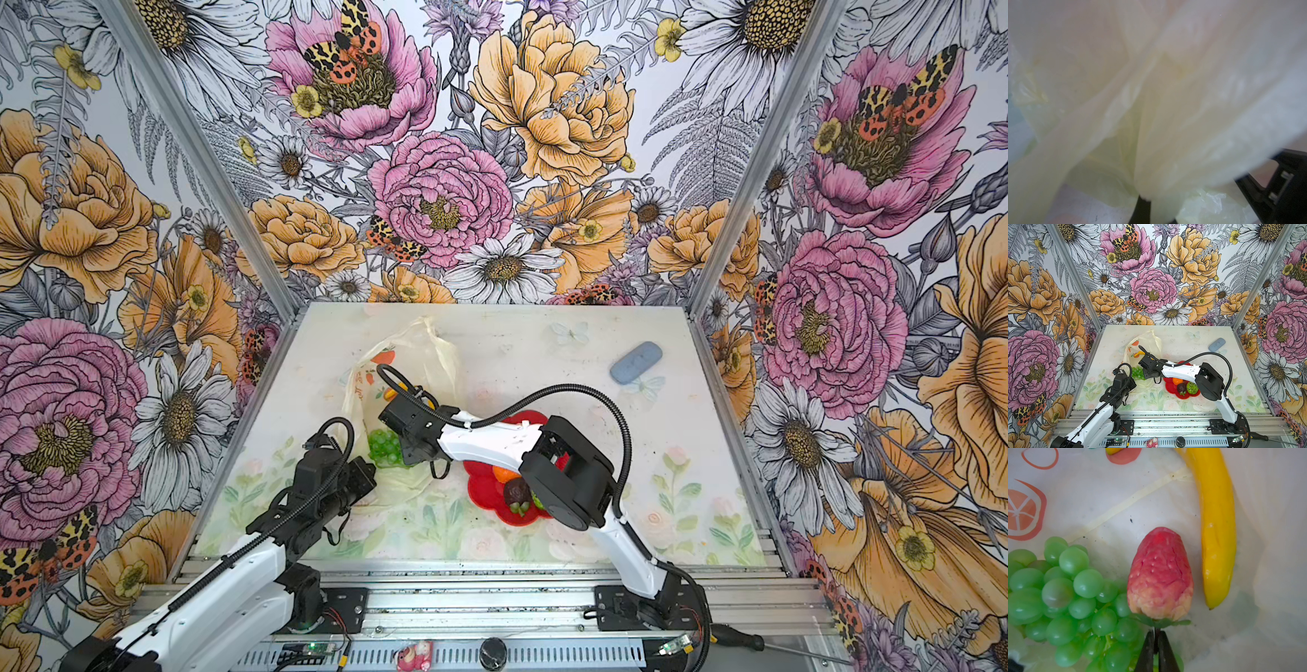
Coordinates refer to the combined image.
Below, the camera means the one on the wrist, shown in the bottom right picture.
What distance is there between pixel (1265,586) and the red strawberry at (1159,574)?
10.1 cm
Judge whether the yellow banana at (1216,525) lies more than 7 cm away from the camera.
Yes
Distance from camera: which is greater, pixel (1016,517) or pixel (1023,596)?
Pixel (1016,517)
